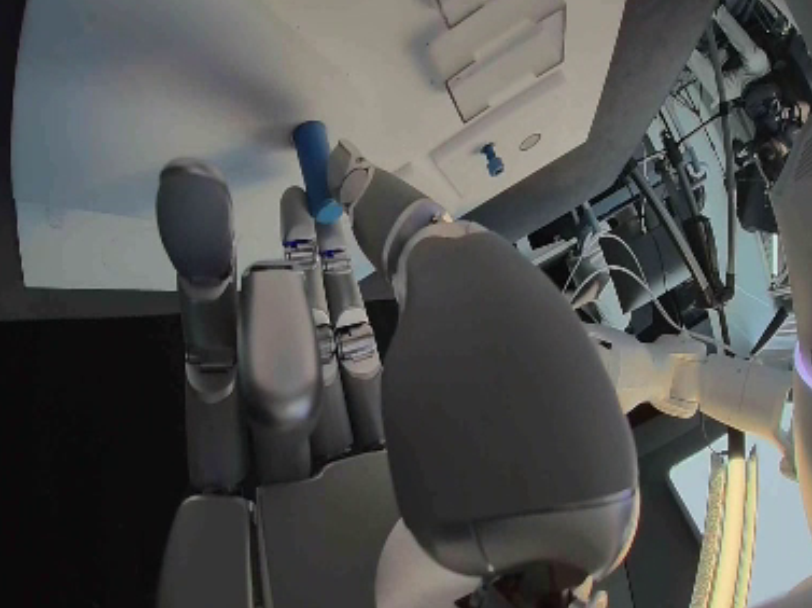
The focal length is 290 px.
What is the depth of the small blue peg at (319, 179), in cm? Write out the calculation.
Actual size ≈ 4.4 cm
Edge pixels: (306, 121), (330, 222)
Size in pixels = √((330 − 306)² + (222 − 121)²) = 104 px
Depth = focal length × actual size / size in pixels = 290 × 4.4 / 104 = 12.3 cm
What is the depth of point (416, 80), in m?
0.146
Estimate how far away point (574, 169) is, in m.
0.386
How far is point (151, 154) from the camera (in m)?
0.103
